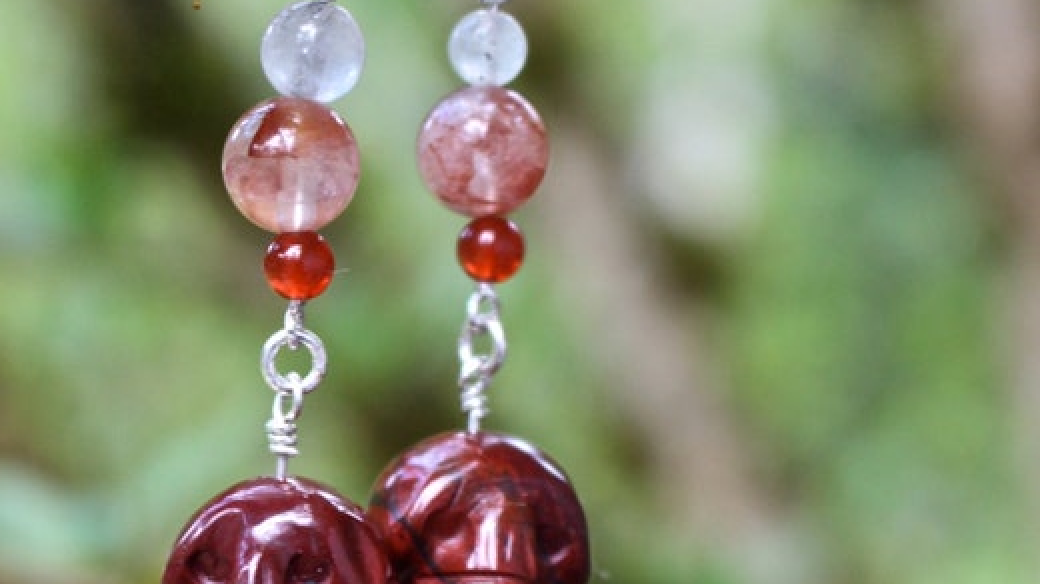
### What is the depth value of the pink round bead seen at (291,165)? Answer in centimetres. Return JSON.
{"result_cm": 15}

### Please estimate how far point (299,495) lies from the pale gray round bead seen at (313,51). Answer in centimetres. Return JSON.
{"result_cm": 3}

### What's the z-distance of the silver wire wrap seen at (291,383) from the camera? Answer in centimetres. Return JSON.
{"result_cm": 15}

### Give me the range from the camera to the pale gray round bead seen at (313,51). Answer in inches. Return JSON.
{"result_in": 6}

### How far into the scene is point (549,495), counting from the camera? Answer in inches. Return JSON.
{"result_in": 6}

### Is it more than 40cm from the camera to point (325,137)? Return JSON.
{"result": false}

